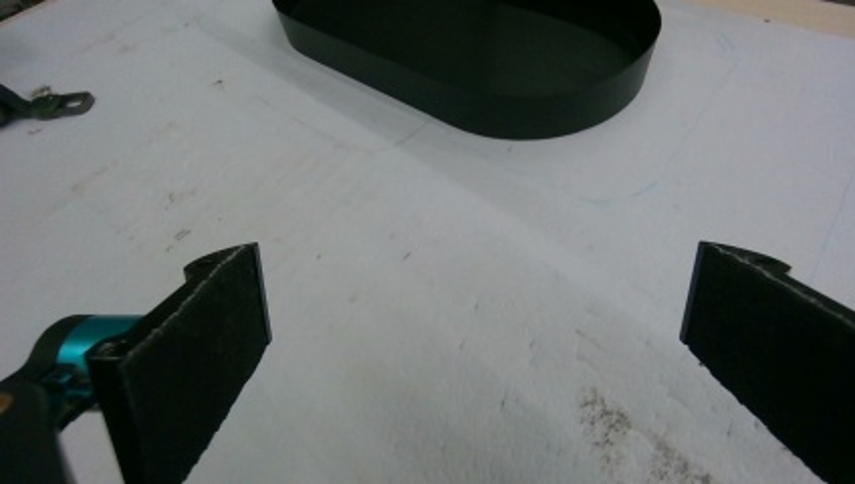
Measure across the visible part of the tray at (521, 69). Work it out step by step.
Actual span ≈ 19.9 cm
Opposite edges: (335, 69), (646, 69)
Span in the image = 646 - 335 = 311 px
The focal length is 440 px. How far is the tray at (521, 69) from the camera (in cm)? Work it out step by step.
Depth = focal length × actual span / span in the image = 440 × 19.9 / 311 = 28.2 cm
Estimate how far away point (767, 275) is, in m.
0.074
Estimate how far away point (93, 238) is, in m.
0.245
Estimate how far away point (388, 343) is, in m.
0.186
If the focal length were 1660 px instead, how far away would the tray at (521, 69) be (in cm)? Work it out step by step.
Depth = focal length × actual span / span in the image = 1660 × 19.9 / 311 = 106.2 cm
